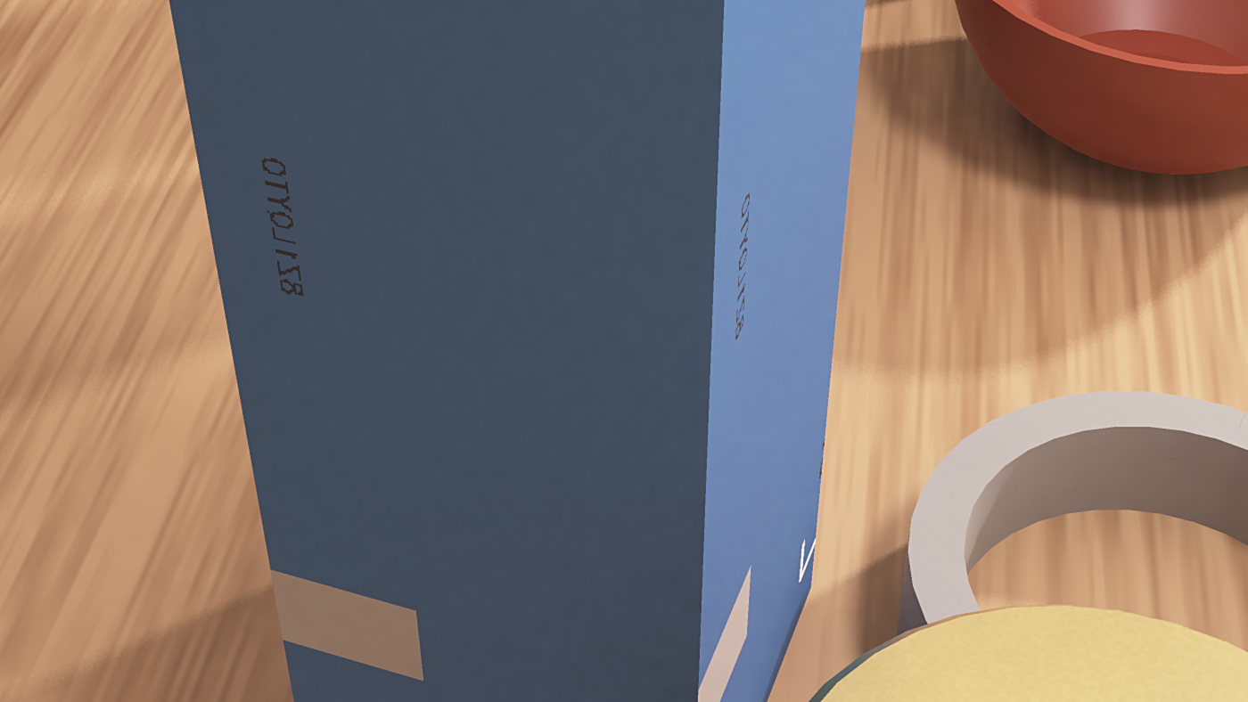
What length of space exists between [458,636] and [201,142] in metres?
0.094

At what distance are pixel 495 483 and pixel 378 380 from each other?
0.90 inches

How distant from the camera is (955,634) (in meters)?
0.253

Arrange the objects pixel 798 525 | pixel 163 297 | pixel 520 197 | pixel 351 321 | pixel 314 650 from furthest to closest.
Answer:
pixel 163 297 → pixel 798 525 → pixel 314 650 → pixel 351 321 → pixel 520 197

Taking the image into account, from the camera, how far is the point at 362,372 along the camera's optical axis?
0.934ft

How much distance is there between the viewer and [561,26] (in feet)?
0.765

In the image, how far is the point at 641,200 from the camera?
0.246 m

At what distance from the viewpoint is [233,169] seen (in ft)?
0.877

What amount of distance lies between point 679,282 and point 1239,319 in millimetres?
246

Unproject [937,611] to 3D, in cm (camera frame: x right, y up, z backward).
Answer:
(5.7, -4.7, -36.1)

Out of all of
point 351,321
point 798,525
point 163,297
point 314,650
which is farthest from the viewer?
point 163,297

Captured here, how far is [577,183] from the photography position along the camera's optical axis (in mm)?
248

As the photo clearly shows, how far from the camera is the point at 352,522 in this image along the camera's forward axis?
12.12 inches

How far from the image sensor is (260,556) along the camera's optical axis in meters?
0.404

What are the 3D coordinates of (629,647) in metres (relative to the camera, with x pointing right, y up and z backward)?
(0.001, -0.045, -0.304)

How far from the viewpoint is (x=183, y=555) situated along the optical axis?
404mm

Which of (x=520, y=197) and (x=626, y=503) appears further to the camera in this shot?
(x=626, y=503)

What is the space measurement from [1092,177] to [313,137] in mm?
288

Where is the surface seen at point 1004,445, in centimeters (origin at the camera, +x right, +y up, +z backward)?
(7.5, -1.9, -39.3)

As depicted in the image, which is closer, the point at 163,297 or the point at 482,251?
the point at 482,251

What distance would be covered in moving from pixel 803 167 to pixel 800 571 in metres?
0.113

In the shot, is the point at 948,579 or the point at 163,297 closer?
the point at 948,579

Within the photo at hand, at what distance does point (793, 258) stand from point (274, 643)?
14.7cm
